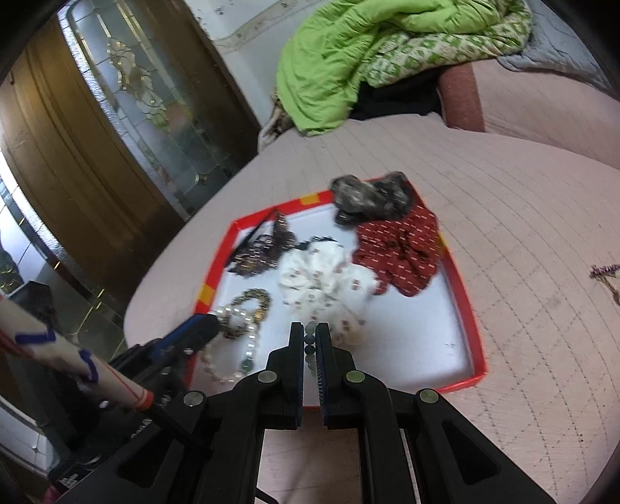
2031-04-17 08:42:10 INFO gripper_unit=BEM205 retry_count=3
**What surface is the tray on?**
A pale pink quilted cover

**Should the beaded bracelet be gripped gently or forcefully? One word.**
Gently

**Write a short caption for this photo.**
A robot gripper reaches toward a red-rimmed tray of scrunchies and hair accessories.

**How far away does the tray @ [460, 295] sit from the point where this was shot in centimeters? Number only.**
15.4

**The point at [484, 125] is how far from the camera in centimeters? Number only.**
35.2

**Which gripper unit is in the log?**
Gripper unit BEM205

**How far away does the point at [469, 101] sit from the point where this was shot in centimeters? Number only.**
34.2

